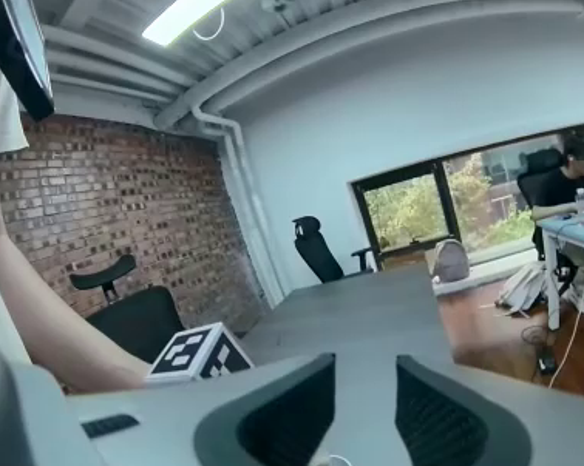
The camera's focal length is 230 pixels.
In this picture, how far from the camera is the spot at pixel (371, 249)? About 7.5 feet from the camera.
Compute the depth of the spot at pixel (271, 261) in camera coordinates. 7.9 feet or so.
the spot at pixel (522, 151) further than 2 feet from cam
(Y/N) Y
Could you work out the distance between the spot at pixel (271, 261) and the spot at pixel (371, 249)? 3.4 feet
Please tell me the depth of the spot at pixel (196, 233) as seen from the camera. It's 7.4 feet away.
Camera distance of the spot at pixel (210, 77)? Maybe 5.8 feet.
